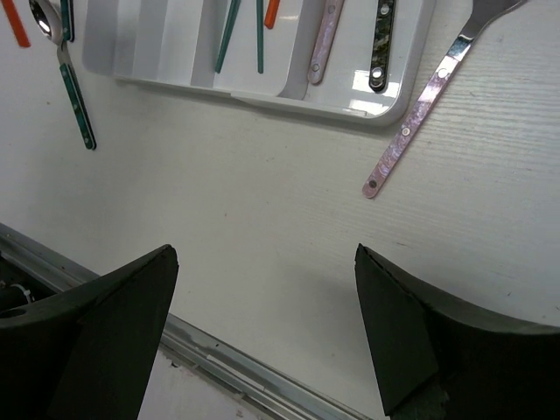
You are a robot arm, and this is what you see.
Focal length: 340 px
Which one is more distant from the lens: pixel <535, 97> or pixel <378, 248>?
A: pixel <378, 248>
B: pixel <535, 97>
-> A
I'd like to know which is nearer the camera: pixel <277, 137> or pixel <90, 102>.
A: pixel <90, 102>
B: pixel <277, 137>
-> B
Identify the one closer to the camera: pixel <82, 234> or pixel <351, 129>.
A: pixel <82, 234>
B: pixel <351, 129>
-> B
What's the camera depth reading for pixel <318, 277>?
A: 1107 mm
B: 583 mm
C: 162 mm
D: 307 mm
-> D
